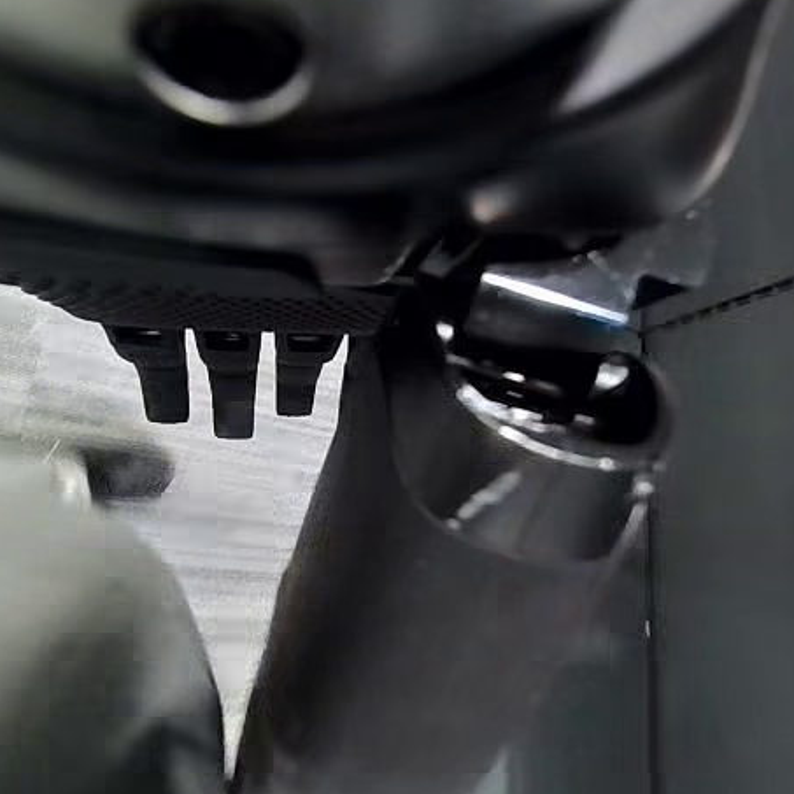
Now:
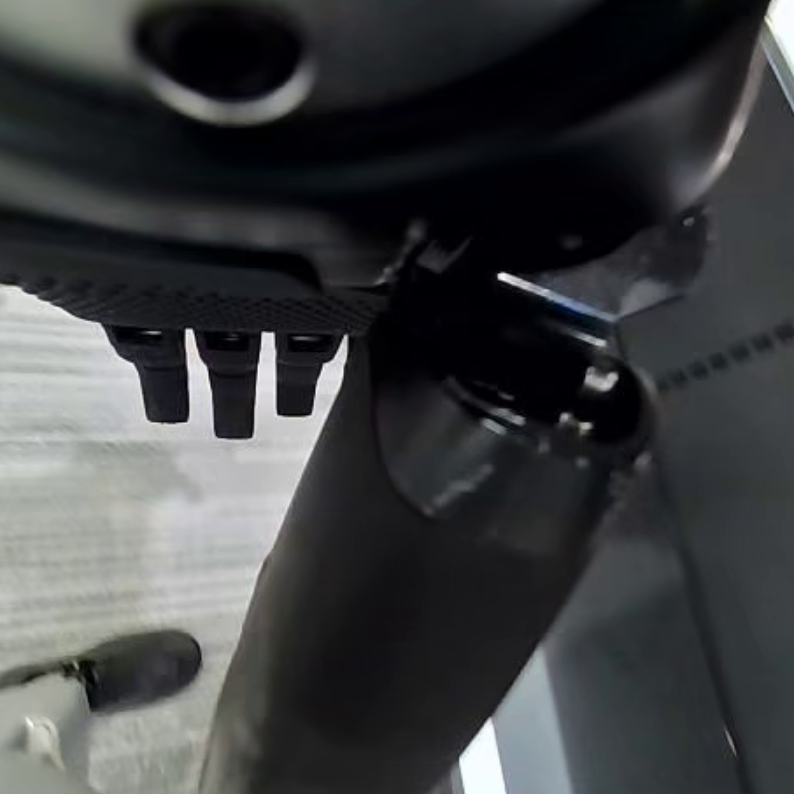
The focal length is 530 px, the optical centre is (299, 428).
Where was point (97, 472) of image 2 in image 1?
hidden
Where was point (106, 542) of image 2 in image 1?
hidden
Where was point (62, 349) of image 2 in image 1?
hidden
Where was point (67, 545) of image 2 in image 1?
hidden
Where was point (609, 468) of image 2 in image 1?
on the gripper
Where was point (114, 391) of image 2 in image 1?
hidden
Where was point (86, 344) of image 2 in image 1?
hidden
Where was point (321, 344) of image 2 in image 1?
on the gripper
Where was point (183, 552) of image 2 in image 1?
hidden
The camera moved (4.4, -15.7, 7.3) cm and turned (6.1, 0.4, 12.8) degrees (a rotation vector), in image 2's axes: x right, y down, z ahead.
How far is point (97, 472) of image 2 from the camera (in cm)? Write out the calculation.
Same point in image 1: hidden, so can't triangulate
Depth by eye ≈ 57.5 cm
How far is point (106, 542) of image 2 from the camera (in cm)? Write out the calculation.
Same point in image 1: hidden, so can't triangulate
Depth by eye ≈ 55.8 cm
